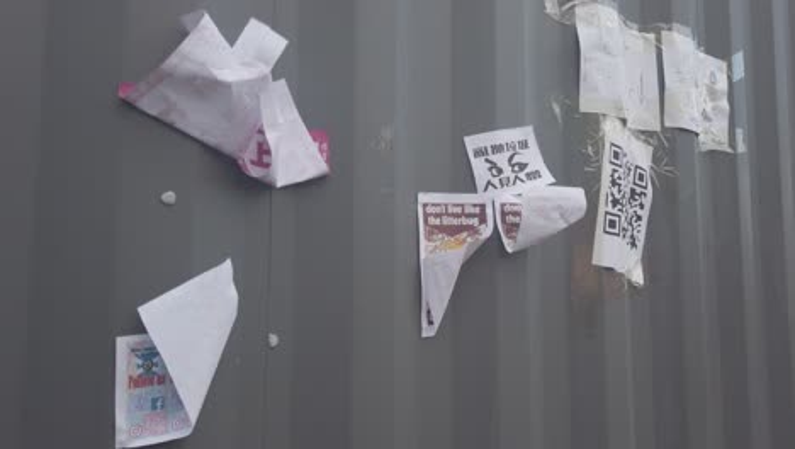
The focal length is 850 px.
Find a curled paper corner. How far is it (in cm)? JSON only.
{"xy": [447, 247], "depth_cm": 148.4}
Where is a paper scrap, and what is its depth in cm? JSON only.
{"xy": [231, 101], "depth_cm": 128.9}
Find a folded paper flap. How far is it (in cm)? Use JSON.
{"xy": [194, 330], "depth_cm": 125.2}
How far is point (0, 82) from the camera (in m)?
1.17
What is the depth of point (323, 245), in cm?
139.2
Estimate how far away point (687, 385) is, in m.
1.82
